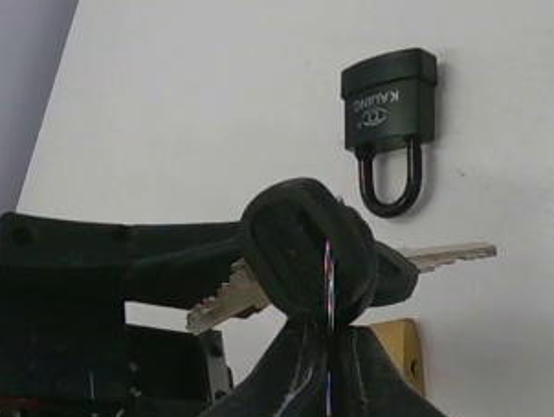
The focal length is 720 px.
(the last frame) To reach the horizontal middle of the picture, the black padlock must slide left.
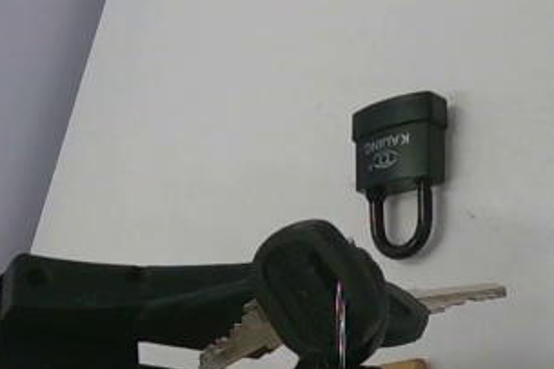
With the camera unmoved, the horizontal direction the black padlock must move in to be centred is left.
